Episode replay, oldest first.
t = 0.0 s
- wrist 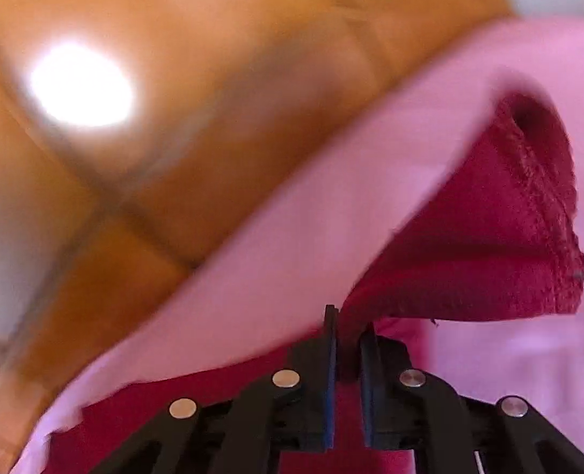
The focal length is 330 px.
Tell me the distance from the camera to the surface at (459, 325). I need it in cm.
19.1 centimeters
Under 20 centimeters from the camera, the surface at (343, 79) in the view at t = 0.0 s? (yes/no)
no
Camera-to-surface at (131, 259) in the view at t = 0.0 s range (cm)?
46.6 centimeters
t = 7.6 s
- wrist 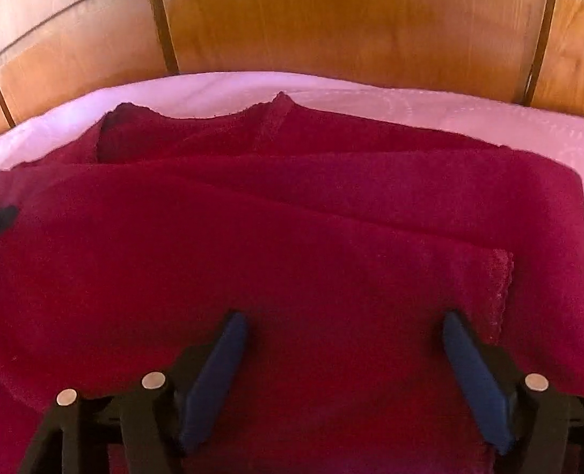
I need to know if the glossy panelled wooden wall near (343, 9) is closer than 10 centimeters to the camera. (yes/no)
no
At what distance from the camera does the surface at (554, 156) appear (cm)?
17.8 centimeters
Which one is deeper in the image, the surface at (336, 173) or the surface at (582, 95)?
the surface at (582, 95)
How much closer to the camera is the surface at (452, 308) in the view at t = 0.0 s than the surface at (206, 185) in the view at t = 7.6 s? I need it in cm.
5.0 centimeters
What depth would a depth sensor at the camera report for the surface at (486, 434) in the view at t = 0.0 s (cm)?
5.5 centimeters
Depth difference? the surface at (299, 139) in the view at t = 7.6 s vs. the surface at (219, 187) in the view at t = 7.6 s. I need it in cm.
4.5 centimeters
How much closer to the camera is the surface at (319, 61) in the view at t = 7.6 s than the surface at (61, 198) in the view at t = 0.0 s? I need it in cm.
7.5 centimeters
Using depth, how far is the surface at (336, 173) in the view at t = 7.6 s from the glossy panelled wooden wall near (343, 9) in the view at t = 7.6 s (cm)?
22.5 centimeters
